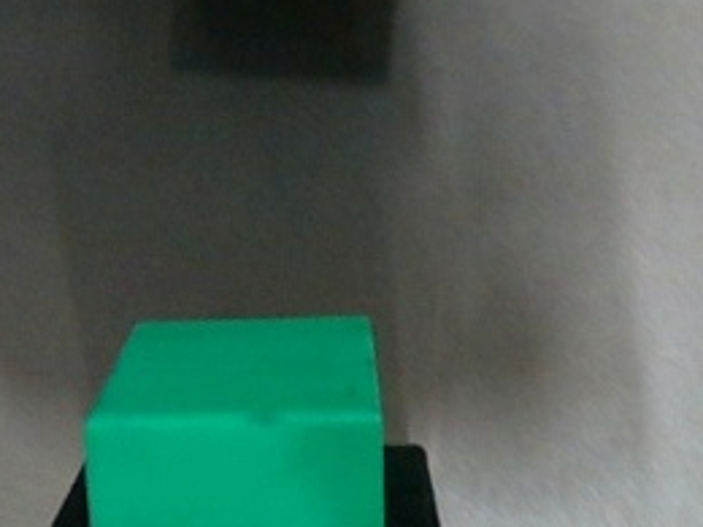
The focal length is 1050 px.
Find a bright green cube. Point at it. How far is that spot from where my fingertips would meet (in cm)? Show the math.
Where the fingertips would meet: pixel (256, 501), depth ≈ 16.4 cm
Bright green cube: pixel (239, 428), depth ≈ 12.4 cm
Forward = object depth - fingertip depth = 12.4 - 16.4 = -4.0 cm
Right of the fingertips ≈ 0.1 cm
Down from the fingertips ≈ -2.3 cm
Total distance = √(forward² + right² + down²) = √((-4.0)² + 0.1² + (-2.3)²) = 4.6 cm
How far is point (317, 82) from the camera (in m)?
0.17
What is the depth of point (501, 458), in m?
0.17
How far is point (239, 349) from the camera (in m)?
0.15
